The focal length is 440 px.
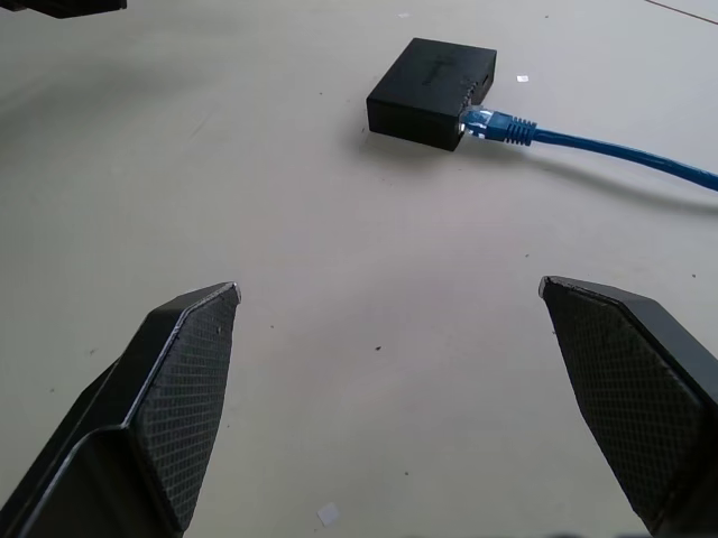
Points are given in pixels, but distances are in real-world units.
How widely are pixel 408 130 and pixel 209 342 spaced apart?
161 mm

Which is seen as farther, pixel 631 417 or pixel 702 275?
pixel 702 275

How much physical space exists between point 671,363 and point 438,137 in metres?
0.16

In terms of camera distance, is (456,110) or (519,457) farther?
(456,110)

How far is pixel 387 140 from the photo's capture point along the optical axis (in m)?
0.22

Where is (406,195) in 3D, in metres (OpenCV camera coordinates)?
(0.023, -0.032, 0.193)

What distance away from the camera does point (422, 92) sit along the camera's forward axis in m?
0.21

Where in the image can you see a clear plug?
(477, 121)

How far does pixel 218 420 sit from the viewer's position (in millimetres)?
86

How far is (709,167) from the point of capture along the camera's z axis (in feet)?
0.57

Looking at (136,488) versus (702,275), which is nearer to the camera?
(136,488)

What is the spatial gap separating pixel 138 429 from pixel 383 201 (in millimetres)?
151

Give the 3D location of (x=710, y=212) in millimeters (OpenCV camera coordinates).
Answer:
(133, -21, 163)

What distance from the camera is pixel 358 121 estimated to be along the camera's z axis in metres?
0.23

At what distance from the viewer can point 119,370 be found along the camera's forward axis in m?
0.06

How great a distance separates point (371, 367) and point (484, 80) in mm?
154

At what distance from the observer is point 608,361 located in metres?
0.08

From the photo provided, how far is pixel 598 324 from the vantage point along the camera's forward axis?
0.261ft
